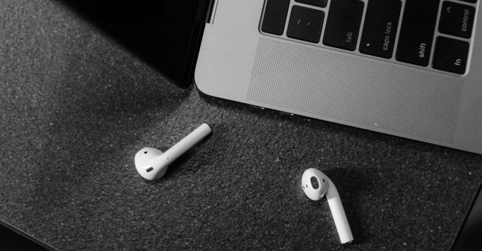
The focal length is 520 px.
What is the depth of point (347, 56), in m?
0.252
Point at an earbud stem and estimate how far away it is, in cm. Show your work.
Position in the image: (338, 213)
Edge pixels: (328, 178), (347, 242)
Size in pixels = sqrt((347 - 328)**2 + (242 - 178)**2) = 67 px
Real size ~ 3.2 cm
Depth = focal length * real size / size in pixels = 520 * 3.2 / 67 = 24.8 cm
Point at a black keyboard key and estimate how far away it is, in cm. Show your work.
Position in the image: (305, 24)
Edge pixels: (289, 18), (321, 30)
Size in pixels = sqrt((321 - 289)**2 + (30 - 18)**2) = 34 px
Real size ~ 1.6 cm
Depth = focal length * real size / size in pixels = 520 * 1.6 / 34 = 24.5 cm
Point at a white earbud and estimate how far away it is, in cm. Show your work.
Position in the image: (161, 160)
Edge pixels: (138, 171), (210, 128)
Size in pixels = sqrt((210 - 138)**2 + (171 - 128)**2) = 84 px
Real size ~ 4.1 cm
Depth = focal length * real size / size in pixels = 520 * 4.1 / 84 = 25.4 cm
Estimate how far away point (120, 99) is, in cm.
26.8
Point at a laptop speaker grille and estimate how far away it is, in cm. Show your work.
Position in the image: (355, 89)
Edge pixels: (252, 68), (458, 111)
Size in pixels = sqrt((458 - 252)**2 + (111 - 68)**2) = 210 px
Real size ~ 10.2 cm
Depth = focal length * real size / size in pixels = 520 * 10.2 / 210 = 25.3 cm
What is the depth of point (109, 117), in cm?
26.7
